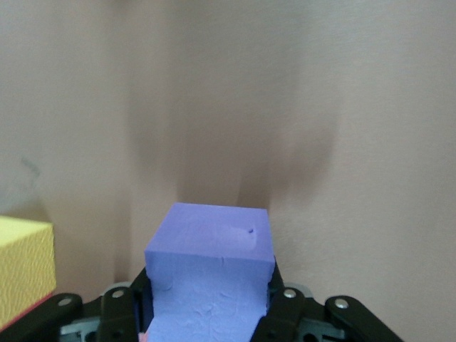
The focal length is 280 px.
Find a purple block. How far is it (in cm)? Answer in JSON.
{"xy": [209, 254], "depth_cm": 12.2}
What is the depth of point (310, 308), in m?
0.110
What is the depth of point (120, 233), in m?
0.226
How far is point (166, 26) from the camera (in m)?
0.192
